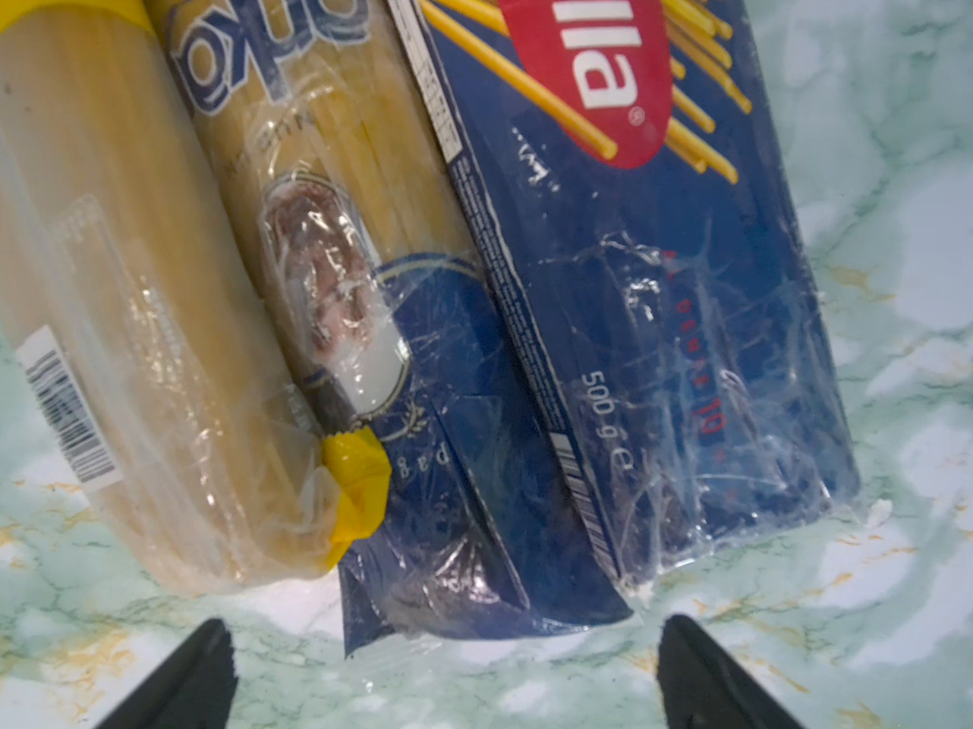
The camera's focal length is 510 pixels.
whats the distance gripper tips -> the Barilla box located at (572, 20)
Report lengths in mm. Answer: 116 mm
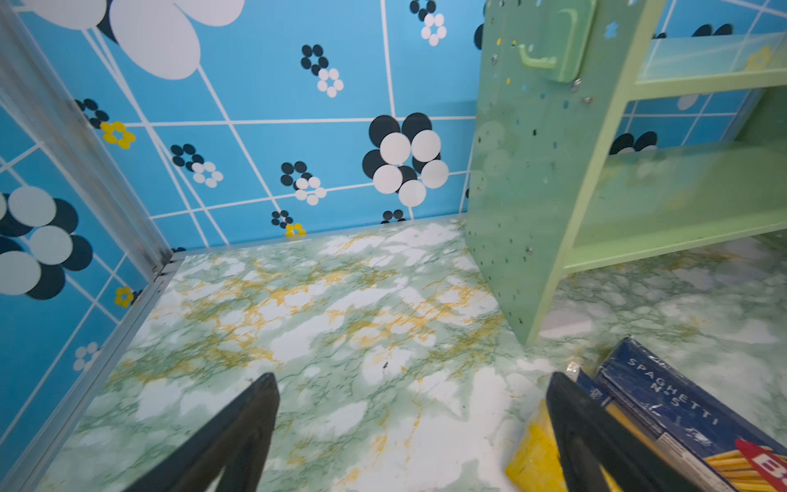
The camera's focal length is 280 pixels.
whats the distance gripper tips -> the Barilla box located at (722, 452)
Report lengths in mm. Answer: 306 mm
